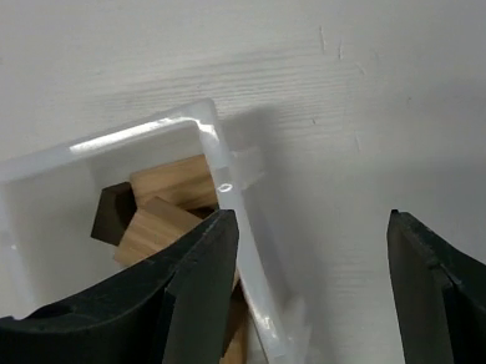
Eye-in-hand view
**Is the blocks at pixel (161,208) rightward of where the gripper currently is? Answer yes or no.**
No

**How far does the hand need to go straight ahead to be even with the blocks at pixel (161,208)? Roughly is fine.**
6 cm

